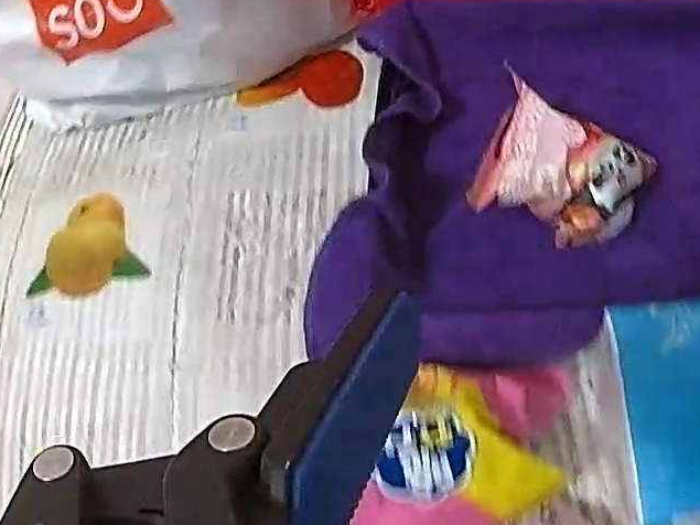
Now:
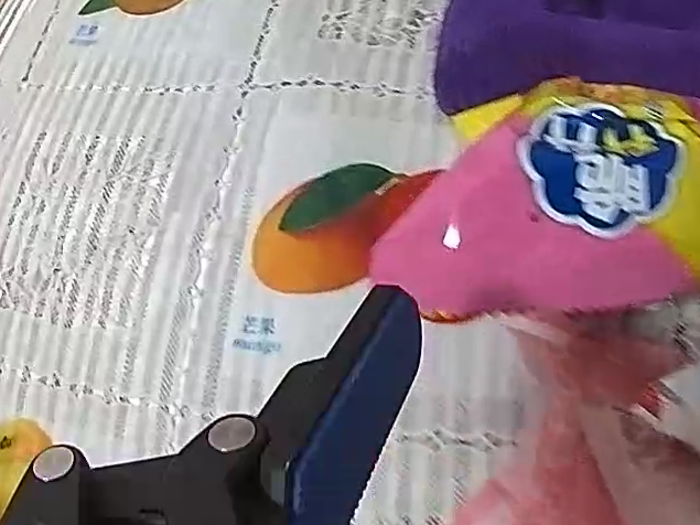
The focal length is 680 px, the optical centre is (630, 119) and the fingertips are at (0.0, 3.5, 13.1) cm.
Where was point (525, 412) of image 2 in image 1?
out of view
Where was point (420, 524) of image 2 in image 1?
out of view
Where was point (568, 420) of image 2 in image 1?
out of view
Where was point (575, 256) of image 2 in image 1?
[411, 523]
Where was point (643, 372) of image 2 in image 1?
out of view
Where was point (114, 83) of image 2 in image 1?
[70, 363]
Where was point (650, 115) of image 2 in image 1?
[449, 412]
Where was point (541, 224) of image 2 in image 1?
[385, 502]
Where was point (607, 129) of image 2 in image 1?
[421, 427]
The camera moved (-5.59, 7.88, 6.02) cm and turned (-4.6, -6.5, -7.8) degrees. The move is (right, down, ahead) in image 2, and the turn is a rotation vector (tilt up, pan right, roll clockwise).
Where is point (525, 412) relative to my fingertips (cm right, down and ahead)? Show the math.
Same point in image 1: out of view, so can't triangulate
Depth: about 17.6 cm
Right of the camera: about -2.9 cm
Down from the camera: about 8.2 cm
Offset = (right, down, depth) - fingertips = (-2.9, 8.2, 17.6) - (0.0, 3.5, 13.1) = (-2.9, 4.7, 4.5) cm
Between the fingers? no
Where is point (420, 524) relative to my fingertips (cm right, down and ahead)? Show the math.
Same point in image 1: out of view, so can't triangulate
Depth: about 15.2 cm
Right of the camera: about -5.6 cm
Down from the camera: about 10.8 cm
Offset = (right, down, depth) - fingertips = (-5.6, 10.8, 15.2) - (0.0, 3.5, 13.1) = (-5.6, 7.3, 2.1) cm
Between the fingers? no
